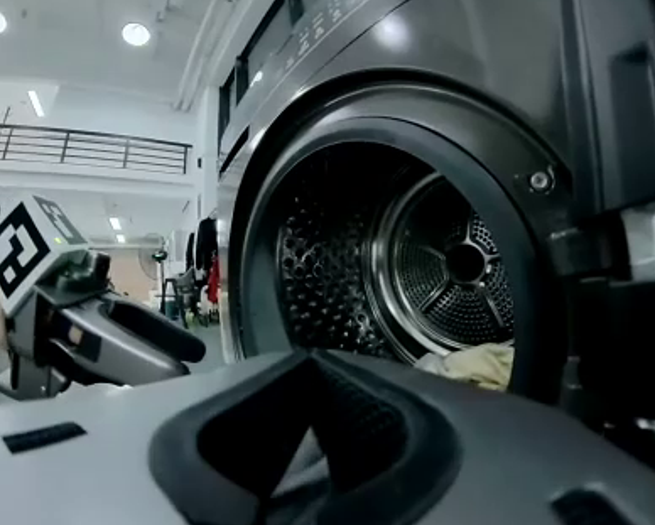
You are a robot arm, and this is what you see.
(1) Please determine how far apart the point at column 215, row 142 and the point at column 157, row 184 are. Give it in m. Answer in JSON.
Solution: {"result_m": 1.4}
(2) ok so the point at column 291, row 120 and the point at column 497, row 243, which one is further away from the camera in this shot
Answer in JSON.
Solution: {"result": "point at column 291, row 120"}
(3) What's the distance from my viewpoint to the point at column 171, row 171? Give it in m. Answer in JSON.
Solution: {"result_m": 4.5}
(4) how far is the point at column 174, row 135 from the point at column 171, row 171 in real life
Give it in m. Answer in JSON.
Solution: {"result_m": 0.9}
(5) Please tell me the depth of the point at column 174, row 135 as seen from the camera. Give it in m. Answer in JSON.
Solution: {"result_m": 4.5}
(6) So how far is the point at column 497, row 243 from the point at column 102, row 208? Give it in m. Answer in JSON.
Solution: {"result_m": 6.2}
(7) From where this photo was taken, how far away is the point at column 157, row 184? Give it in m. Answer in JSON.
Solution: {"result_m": 4.2}
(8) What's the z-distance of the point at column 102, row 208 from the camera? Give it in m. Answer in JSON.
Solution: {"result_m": 4.0}
